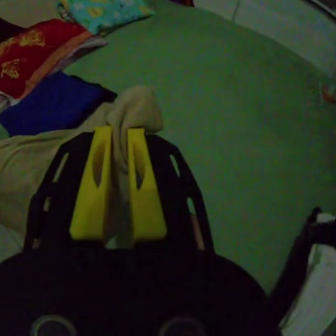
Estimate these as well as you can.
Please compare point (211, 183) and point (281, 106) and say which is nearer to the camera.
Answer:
point (211, 183)
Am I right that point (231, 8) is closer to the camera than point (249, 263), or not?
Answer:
no
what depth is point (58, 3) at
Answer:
roughly 0.547 meters
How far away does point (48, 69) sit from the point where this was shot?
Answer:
roughly 0.514 meters
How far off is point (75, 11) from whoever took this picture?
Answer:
roughly 0.566 meters
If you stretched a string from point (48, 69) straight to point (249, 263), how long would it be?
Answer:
roughly 0.931 meters
